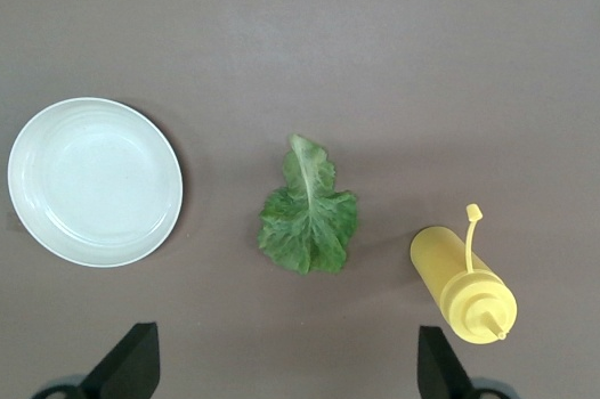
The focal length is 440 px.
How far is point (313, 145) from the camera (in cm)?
52.2
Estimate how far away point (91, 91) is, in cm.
50.7
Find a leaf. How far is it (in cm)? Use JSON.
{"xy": [308, 219], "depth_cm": 52.2}
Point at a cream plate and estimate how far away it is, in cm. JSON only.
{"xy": [95, 180], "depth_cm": 52.1}
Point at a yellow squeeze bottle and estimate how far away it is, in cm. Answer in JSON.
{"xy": [477, 304], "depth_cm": 38.0}
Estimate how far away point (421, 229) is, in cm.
54.6
